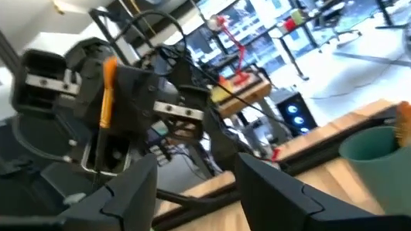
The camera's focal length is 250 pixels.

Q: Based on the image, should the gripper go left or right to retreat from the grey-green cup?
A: left
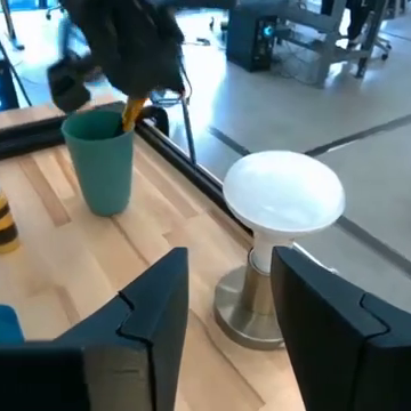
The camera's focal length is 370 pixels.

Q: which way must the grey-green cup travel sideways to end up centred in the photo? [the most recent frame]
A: right
